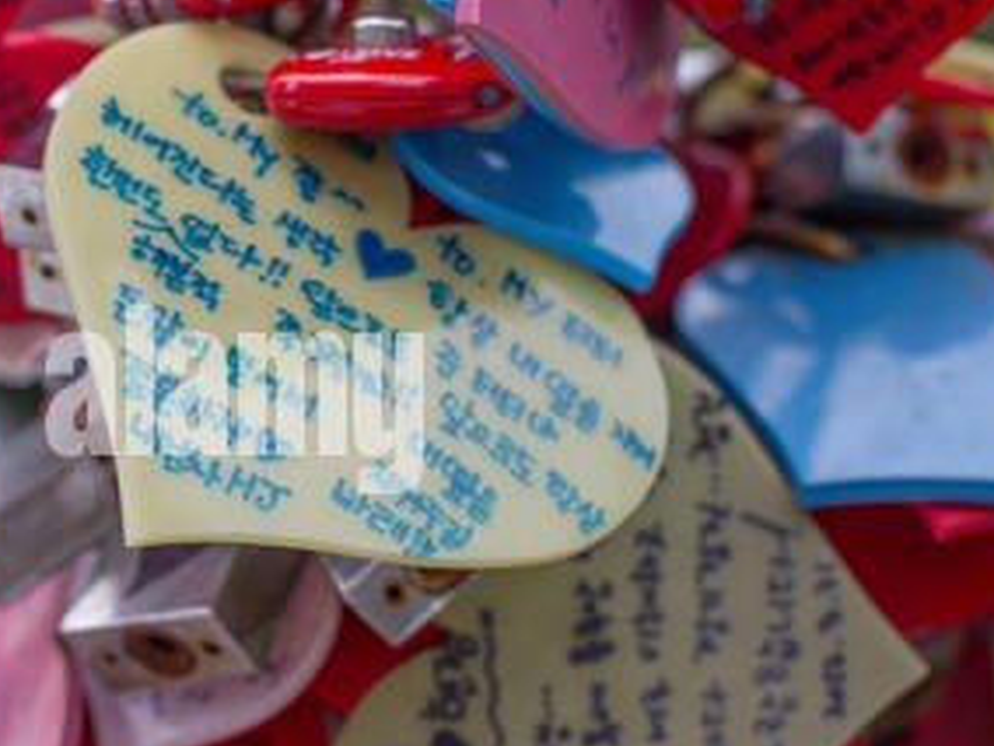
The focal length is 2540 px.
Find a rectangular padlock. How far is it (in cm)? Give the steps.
Location: (183, 614)
Endpoints: (68, 642), (299, 576)
Size in pixels = sqrt((299 - 68)^2 + (642 - 576)^2) = 240 px
True size ≈ 3.3 cm
Distance = focal length * true size / size in pixels = 2540 * 3.3 / 240 = 34.9 cm
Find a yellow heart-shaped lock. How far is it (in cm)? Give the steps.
Location: (327, 334)
Endpoints: (47, 152), (621, 523)
Size in pixels = sqrt((621 - 47)^2 + (523 - 152)^2) = 683 px
True size ≈ 8.4 cm
Distance = focal length * true size / size in pixels = 2540 * 8.4 / 683 = 31.2 cm
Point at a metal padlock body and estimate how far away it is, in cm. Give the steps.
Location: (390, 85)
Endpoints: (264, 92), (505, 82)
Size in pixels = sqrt((505 - 264)^2 + (92 - 82)^2) = 241 px
True size ≈ 3.0 cm
Distance = focal length * true size / size in pixels = 2540 * 3.0 / 241 = 31.6 cm
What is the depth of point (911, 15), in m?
0.340
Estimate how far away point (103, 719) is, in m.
0.364
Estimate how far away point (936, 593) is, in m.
0.366
